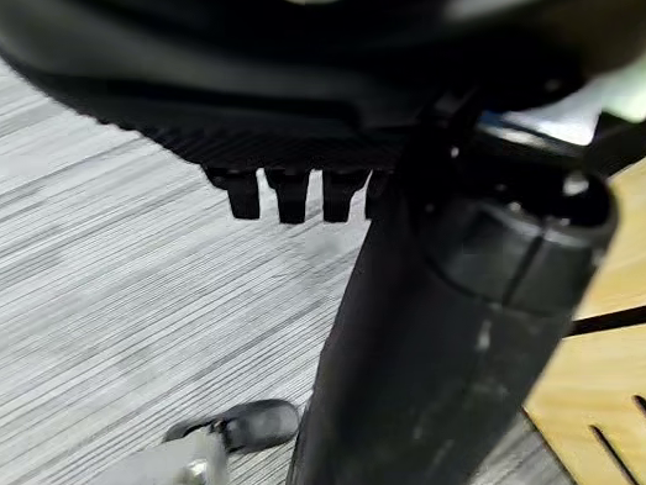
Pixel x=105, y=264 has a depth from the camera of 61.1 centimeters.
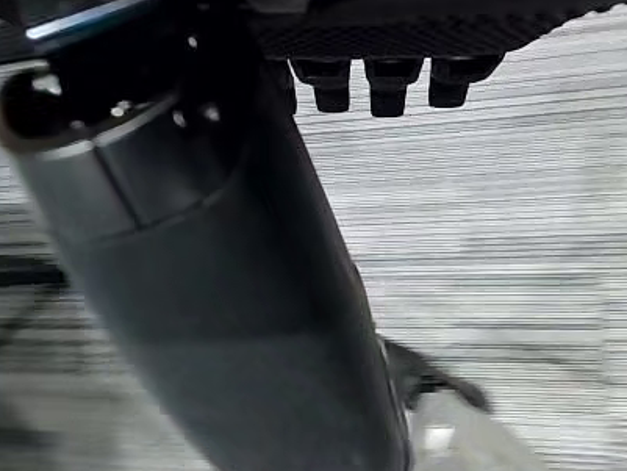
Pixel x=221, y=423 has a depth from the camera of 7.1 centimeters.
